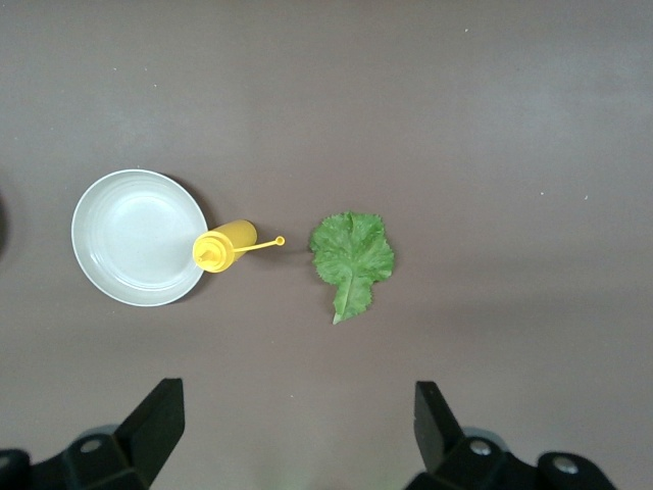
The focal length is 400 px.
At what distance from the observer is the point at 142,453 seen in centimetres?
11.7

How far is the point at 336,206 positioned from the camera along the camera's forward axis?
57.4 cm

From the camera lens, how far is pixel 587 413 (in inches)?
24.71

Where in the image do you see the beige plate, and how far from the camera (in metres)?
[139,237], 0.581 metres

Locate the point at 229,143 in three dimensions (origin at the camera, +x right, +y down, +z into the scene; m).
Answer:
(-0.142, -0.147, 0.559)

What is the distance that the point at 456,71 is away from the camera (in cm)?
53.8

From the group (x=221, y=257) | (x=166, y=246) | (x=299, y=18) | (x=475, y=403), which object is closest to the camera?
(x=221, y=257)

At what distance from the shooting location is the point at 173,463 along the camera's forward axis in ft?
2.15

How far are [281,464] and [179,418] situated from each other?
590mm

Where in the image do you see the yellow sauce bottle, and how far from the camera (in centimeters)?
(224, 248), 43.0 centimeters

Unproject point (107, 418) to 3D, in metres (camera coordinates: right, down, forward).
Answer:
(-0.362, 0.280, 0.640)

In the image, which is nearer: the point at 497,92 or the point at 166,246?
the point at 497,92

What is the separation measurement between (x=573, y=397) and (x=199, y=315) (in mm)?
605

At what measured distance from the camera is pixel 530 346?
60.8 cm

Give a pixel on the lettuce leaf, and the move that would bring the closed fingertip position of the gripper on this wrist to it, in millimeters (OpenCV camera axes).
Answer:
(352, 255), offset (45, -47, 407)

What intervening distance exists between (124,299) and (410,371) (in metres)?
0.45

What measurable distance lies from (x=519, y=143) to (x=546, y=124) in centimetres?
4.4

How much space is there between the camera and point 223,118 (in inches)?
21.79

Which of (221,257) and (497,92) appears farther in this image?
(497,92)

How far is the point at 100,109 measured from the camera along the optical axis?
55.3 centimetres
